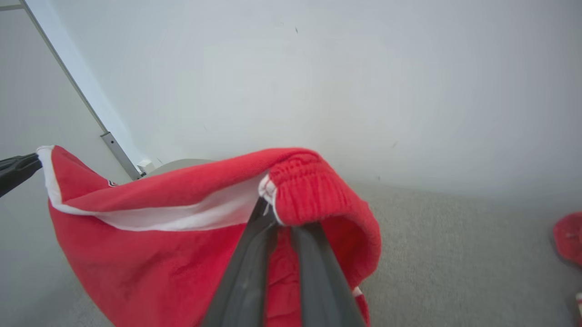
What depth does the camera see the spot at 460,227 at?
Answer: 9.6in
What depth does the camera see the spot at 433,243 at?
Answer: 9.1in
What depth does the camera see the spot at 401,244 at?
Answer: 9.3in
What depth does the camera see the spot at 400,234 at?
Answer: 9.7in
